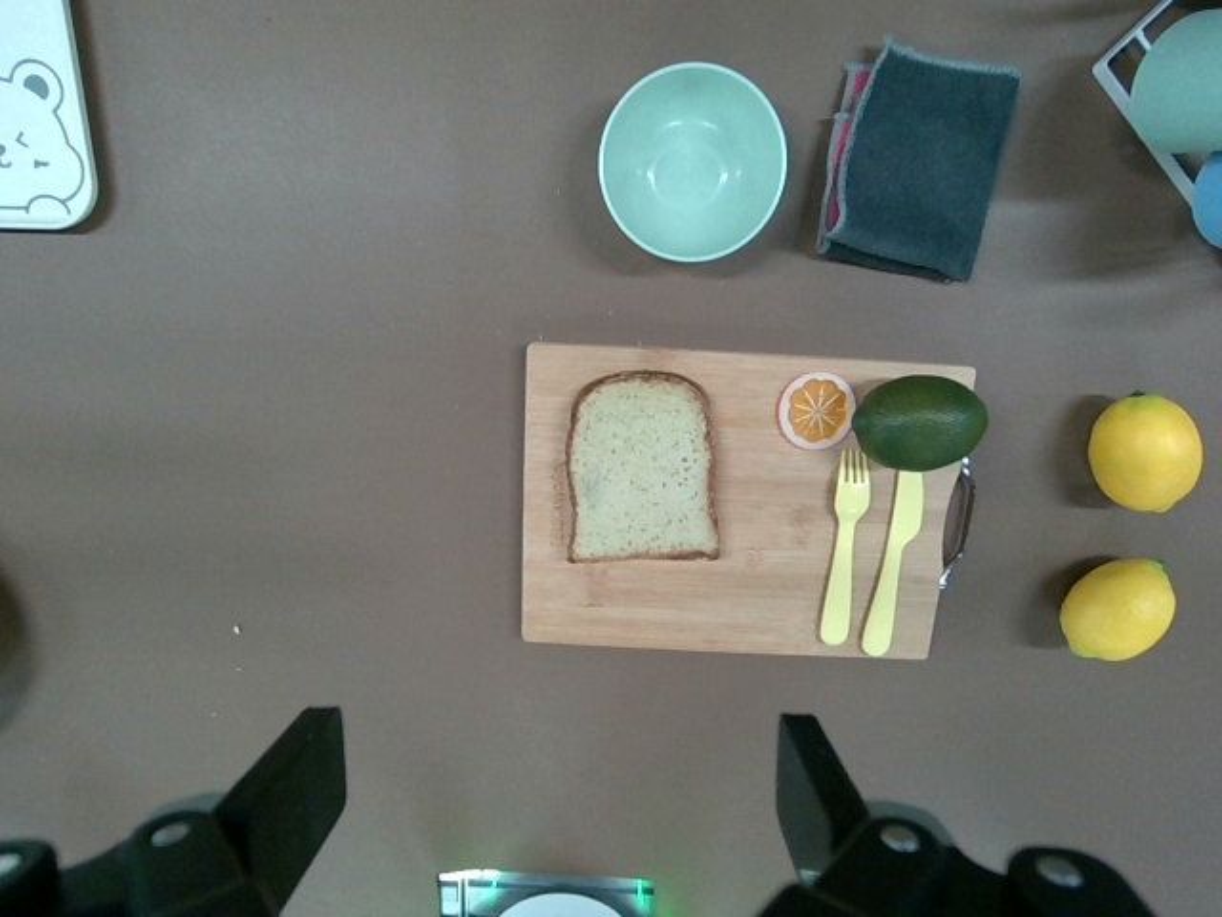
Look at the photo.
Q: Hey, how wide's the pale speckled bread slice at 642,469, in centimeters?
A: Something like 11.1 centimeters.
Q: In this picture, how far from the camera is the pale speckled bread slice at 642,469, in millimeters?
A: That's 559 millimeters.
